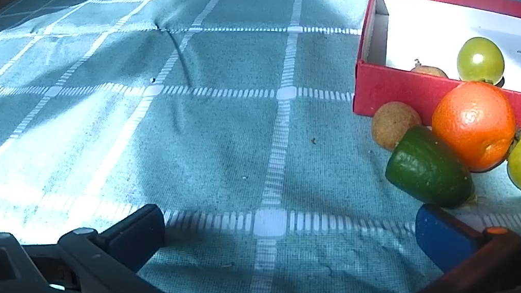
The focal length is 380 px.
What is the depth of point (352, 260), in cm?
14.2
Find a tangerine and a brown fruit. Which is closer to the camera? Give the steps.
Tangerine: at (473, 117), depth ≈ 16.1 cm
Brown fruit: at (393, 117), depth ≈ 18.7 cm
Compare the depths: 16.1 < 18.7
Closer: tangerine
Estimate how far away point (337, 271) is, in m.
0.139
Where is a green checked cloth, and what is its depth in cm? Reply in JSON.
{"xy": [188, 83], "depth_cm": 25.4}
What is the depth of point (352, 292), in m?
0.131
